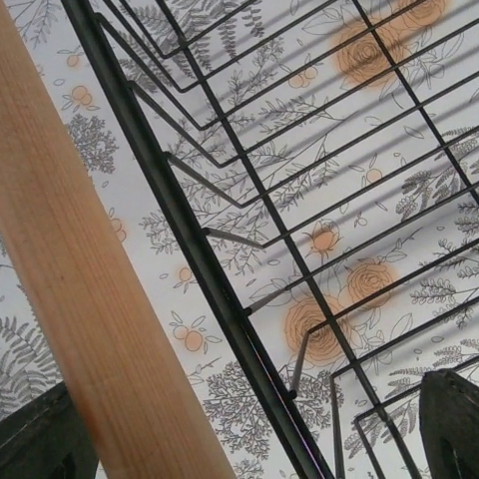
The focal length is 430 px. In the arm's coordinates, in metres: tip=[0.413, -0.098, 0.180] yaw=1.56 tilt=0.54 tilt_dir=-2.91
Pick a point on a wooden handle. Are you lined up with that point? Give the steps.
Wooden handle: pixel (137, 404)
Going straight down, the gripper lands at: (303, 319)
Offset right in the picture ~ -0.017 m
Offset up in the picture ~ 0.005 m (measured in the arm's xy plane; from this camera angle, the point appears below the landing spot)
Picture right, in the arm's axes = (cos(yaw), sin(yaw)) = (cos(1.56), sin(1.56)) = (0.011, 1.000)
Picture up, in the arm's axes = (-sin(yaw), cos(yaw)) = (-1.000, 0.011)
Move = offset right * picture right + offset up * picture up = -0.017 * (0.011, 1.000) + 0.005 * (-1.000, 0.011) = (-0.005, -0.017) m
Goal = tip + move = (0.413, -0.098) + (-0.005, -0.017) = (0.408, -0.115) m
Length of the move = sqrt((-0.005)**2 + (-0.017)**2) = 0.018 m
Lined up (within 0.02 m)? 0.018 < 0.02, so yes
